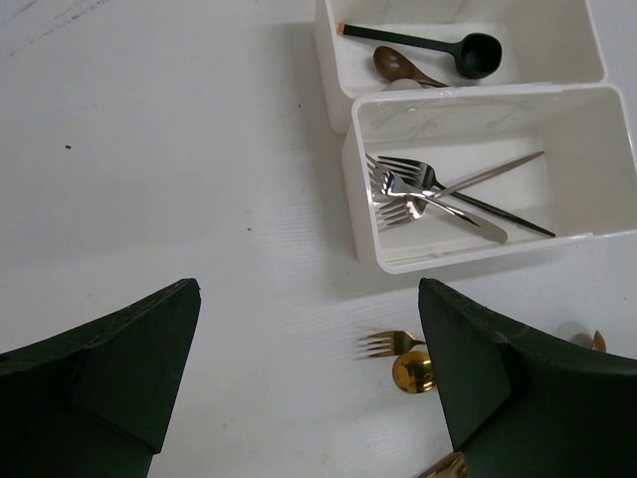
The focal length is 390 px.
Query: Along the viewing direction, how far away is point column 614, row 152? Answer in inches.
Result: 14.5 inches.
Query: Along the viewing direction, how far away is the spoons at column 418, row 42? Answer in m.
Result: 0.418 meters.
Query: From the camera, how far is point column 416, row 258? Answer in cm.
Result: 39.5 centimeters.
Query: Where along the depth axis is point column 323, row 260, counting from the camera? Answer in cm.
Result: 38.1 centimeters.
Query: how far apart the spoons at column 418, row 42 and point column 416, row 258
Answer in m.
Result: 0.234 meters.
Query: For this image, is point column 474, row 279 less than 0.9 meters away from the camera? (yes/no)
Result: Yes.
